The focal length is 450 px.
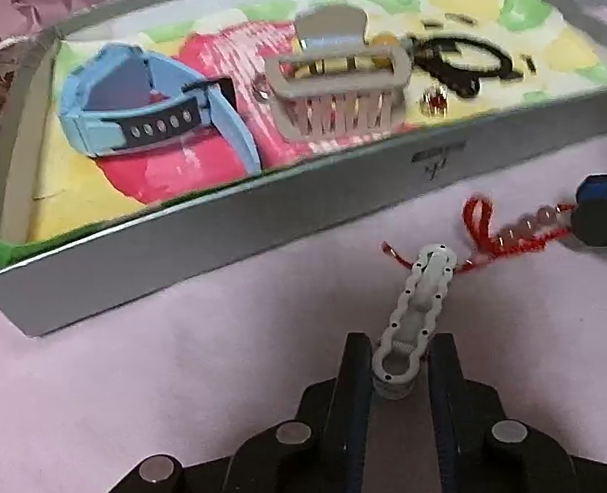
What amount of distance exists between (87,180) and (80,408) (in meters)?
0.105

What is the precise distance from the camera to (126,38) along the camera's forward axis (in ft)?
0.947

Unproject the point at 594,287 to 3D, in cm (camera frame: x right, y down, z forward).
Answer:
(10.6, 1.6, 13.9)

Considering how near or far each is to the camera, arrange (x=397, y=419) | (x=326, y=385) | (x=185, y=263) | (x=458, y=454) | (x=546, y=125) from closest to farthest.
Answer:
(x=458, y=454)
(x=326, y=385)
(x=397, y=419)
(x=185, y=263)
(x=546, y=125)

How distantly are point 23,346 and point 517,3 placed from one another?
37.7 cm

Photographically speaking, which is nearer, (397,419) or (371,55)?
(397,419)

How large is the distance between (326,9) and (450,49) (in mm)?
106

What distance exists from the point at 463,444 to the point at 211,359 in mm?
85

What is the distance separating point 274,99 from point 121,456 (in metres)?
0.154

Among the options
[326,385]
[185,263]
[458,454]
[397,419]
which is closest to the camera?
[458,454]

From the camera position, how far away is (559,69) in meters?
0.232

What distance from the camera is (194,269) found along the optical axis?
0.147 meters

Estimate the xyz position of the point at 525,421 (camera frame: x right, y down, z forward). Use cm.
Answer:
(6.3, 5.3, 11.3)

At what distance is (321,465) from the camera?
0.247 ft

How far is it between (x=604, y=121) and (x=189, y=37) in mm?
269

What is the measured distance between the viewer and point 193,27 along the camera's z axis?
293 mm

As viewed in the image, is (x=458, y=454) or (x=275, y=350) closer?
(x=458, y=454)

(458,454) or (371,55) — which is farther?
(371,55)

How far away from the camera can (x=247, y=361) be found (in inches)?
5.30

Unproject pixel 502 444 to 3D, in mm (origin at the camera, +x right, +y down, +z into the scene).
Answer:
(34, 36, 68)

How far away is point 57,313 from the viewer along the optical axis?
0.135 metres

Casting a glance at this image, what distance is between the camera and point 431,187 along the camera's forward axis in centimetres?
16.7

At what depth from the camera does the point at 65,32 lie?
0.270 meters
